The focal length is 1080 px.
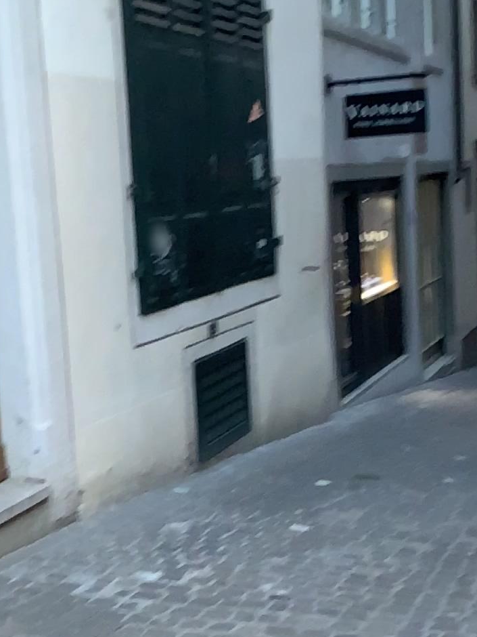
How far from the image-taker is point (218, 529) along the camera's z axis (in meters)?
4.82

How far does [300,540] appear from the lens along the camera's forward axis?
15.3ft

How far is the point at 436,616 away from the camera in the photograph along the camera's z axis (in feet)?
12.0

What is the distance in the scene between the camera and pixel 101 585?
4051 millimetres

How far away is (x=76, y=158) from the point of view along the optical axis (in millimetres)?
4993
